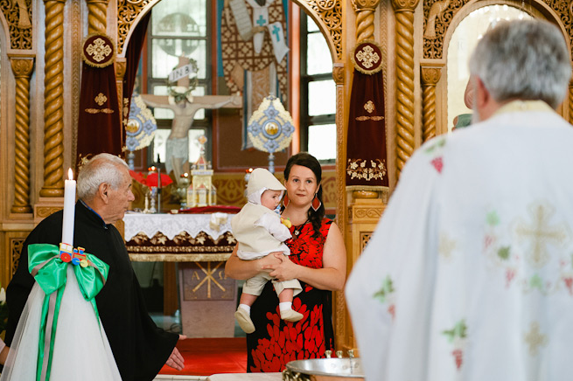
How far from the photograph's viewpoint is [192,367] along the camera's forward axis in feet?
21.7

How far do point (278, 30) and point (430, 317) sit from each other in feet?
33.4

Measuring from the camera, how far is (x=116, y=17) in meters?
7.07

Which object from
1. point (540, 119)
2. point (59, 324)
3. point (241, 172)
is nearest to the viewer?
point (540, 119)

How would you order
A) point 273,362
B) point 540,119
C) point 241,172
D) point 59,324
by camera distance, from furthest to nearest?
point 241,172 > point 273,362 > point 59,324 > point 540,119

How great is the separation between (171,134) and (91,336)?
8727 mm

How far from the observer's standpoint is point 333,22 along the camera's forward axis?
7362 mm

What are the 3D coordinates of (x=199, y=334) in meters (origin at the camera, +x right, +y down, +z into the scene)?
(-0.86, 1.41, 7.76)

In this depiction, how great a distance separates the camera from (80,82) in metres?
6.87

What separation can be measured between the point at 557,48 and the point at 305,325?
2.02 meters

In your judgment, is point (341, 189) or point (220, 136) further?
point (220, 136)

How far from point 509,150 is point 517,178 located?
64 mm

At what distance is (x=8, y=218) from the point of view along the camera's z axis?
6946mm

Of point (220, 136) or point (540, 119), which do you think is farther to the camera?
point (220, 136)

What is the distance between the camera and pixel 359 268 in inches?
68.4

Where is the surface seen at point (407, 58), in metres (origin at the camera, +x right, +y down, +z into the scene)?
(1.10, -1.20, 7.18)

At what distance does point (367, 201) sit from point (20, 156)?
307 cm

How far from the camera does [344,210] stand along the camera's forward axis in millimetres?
7232

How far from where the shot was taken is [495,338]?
1667 millimetres

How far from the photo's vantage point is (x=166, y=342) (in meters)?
3.44

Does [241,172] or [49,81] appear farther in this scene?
[241,172]

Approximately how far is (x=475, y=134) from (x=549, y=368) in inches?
21.4

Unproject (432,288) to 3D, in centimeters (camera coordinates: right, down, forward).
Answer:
(32, 21, 171)
